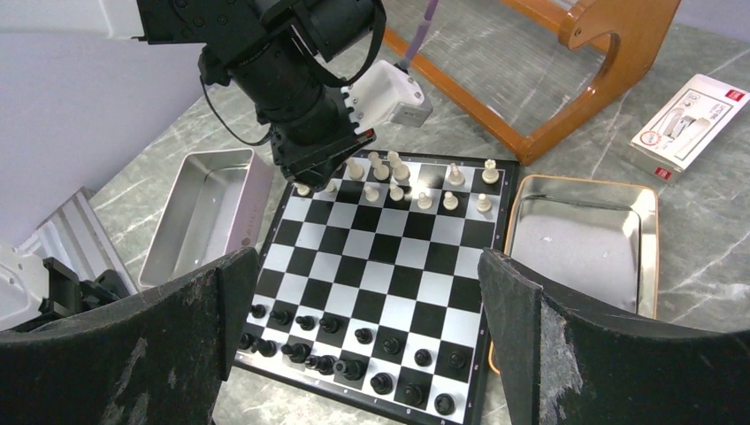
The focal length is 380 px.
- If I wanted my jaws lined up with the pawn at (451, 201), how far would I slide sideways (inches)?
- 3.2 inches right, roughly.
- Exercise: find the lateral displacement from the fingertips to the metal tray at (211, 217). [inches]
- 9.2 inches left, more or less.
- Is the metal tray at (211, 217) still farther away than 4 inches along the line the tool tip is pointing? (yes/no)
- yes
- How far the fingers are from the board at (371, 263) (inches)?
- 10.7 inches.
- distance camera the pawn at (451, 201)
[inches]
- Close to 16.4 inches.
